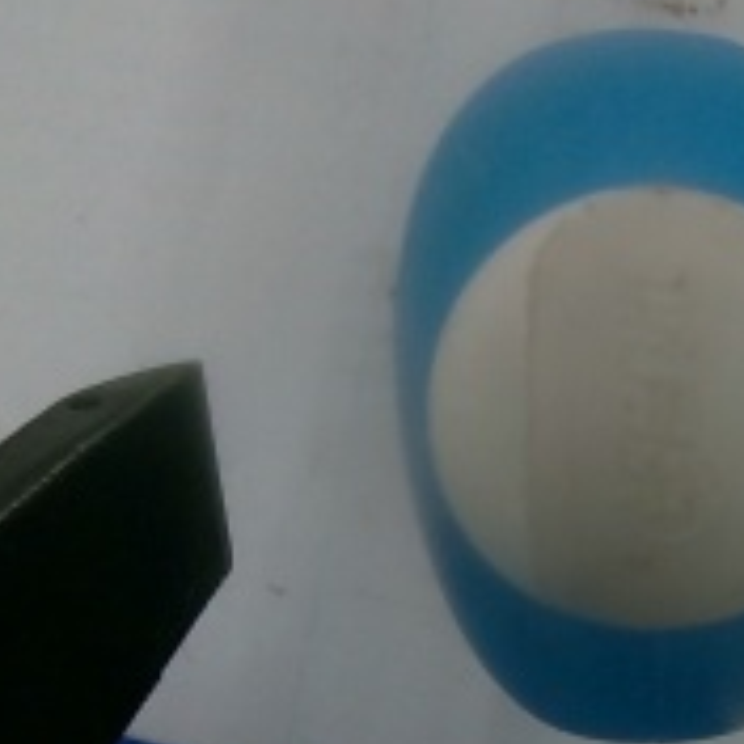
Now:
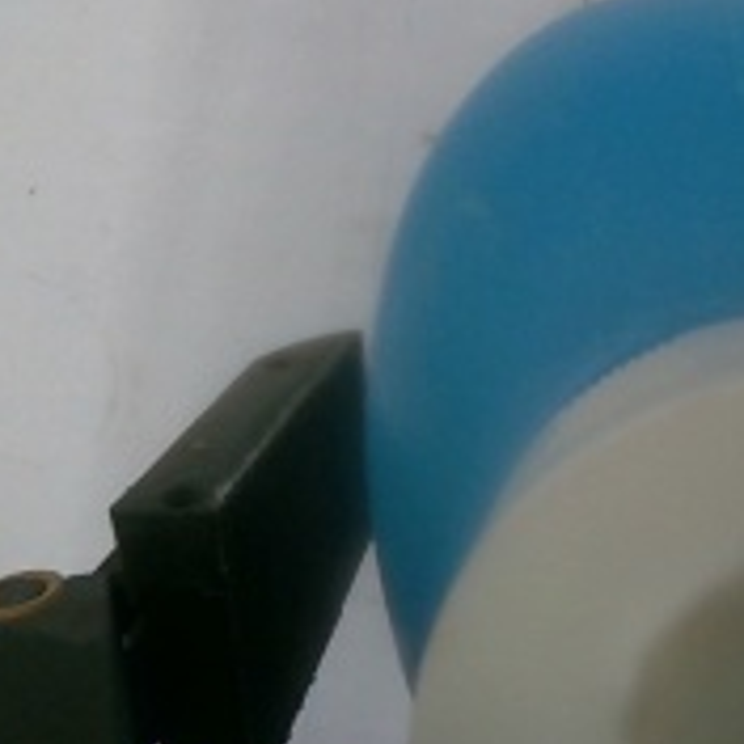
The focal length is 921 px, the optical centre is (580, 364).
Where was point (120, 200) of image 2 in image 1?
[158, 229]
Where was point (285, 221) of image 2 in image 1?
[301, 251]
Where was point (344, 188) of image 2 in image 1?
[353, 223]
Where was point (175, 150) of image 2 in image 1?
[209, 187]
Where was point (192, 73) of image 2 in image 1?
[228, 123]
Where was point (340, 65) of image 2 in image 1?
[355, 120]
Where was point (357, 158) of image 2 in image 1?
[365, 198]
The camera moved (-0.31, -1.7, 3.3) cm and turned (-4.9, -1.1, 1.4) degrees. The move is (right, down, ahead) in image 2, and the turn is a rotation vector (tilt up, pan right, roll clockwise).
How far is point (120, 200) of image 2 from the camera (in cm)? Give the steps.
Same point in image 1: (158, 229)
Lens distortion: small
Without the rotation = (158, 229) rotated by (4.9, 1.1, -1.4) degrees = (169, 159)
Disparity in x = 169 - 120 = 49 px
Pixels from centre = 169 - 580 = -411 px
Depth = (focal length * move right - pixels from centre * move ahead) / disparity = (921 * (-0.31) - (-411) * 3.3) / 49 = (-285.51 - (-1356.3)) / 49 = 1070.79 / 49 = 21.9 cm
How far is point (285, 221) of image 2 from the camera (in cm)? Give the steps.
Same point in image 1: (301, 251)
Lens distortion: small
Without the rotation = (301, 251) rotated by (4.9, 1.1, -1.4) degrees = (313, 178)
Disparity in y = 178 - 221 = -43 px
Pixels from centre = 178 - 364 = -186 px
Depth = (focal length * move down - pixels from centre * move ahead) / disparity = (921 * (-1.7) - (-186) * 3.3) / (-43) = (-1565.7 - (-613.8)) / (-43) = -951.9 / (-43) = 22.1 cm
